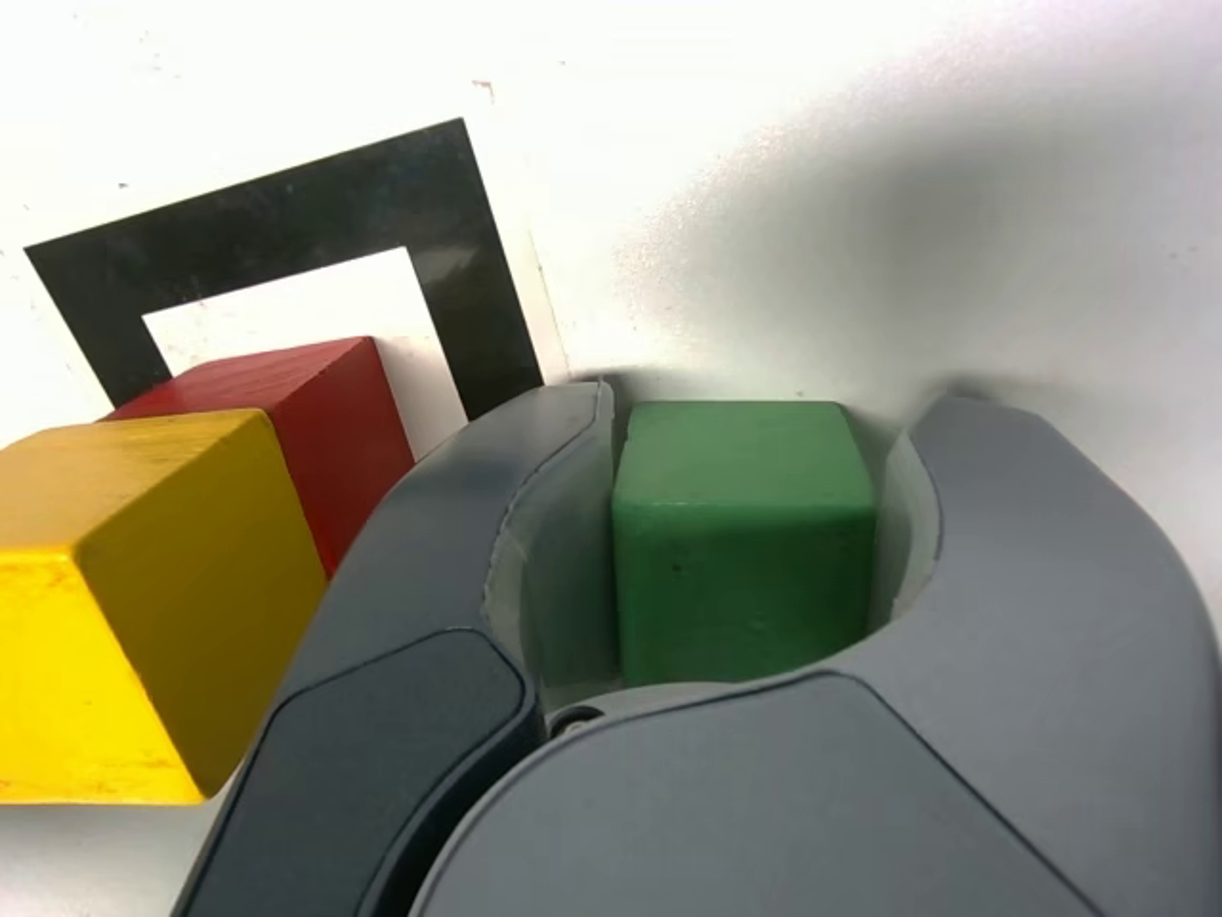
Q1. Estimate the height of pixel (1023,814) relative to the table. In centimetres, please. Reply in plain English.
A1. Its height is 9.9 cm.

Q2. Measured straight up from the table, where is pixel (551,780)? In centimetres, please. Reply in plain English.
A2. Its height is 9.8 cm.

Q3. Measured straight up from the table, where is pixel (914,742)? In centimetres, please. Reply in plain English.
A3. It's 9.4 cm up.

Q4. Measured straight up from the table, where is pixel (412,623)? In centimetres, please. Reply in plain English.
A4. Its height is 7.9 cm.

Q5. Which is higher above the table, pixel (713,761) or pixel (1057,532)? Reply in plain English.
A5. It's pixel (713,761).

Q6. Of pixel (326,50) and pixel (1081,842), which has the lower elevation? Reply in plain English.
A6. Pixel (326,50) is lower.

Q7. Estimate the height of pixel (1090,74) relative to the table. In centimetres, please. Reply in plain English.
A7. It's 0.0 cm up.

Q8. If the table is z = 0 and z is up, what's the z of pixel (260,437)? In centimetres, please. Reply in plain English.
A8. Its height is 4.4 cm.

